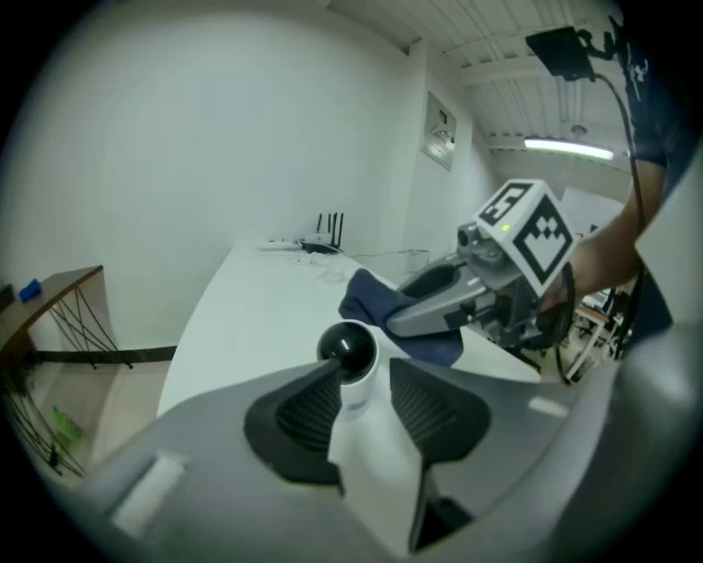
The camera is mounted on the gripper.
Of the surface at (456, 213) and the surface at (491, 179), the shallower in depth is the surface at (456, 213).
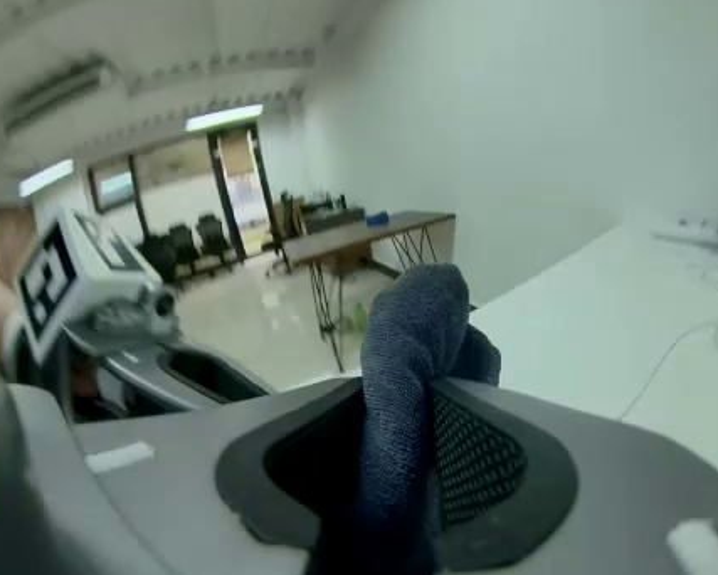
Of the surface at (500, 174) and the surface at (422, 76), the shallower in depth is the surface at (500, 174).
